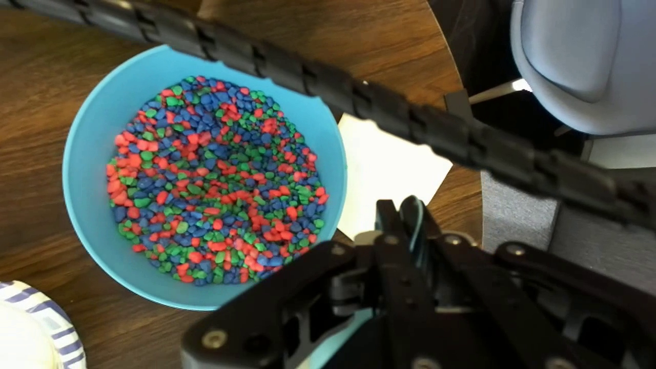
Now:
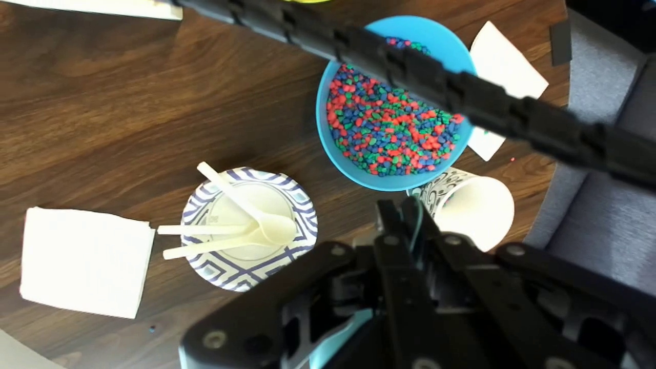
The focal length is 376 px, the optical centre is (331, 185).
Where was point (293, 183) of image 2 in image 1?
[40, 299]
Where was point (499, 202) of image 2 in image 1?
hidden
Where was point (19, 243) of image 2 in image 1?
out of view
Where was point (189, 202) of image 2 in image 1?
out of view
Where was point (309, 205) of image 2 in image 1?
[69, 338]
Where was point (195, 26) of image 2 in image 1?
out of view
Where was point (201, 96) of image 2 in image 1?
out of view
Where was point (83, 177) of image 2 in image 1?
out of view
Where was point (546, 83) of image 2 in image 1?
[449, 163]
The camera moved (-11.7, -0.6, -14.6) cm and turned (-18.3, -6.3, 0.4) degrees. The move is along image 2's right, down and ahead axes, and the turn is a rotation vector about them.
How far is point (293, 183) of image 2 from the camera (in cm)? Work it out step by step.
Same point in image 1: (40, 299)
Lens distortion: small
Corrected for the turn = (40, 299) rotated by (18.3, 6.3, -0.4) degrees = (112, 174)
Parallax in x = 112 - 293 = -181 px
Pixels from centre = 112 - 331 = -219 px
Depth = (focal length · move right - pixels from centre · move ahead) / parallax = (376 · (-11.7) - (-219) · (-14.6)) / (-181) = (-4399.2 - 3197.4) / (-181) = -7596.6 / (-181) = 42.0 cm
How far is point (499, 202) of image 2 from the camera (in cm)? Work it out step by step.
Same point in image 1: hidden, so can't triangulate
Estimated depth ≈ 38.5 cm
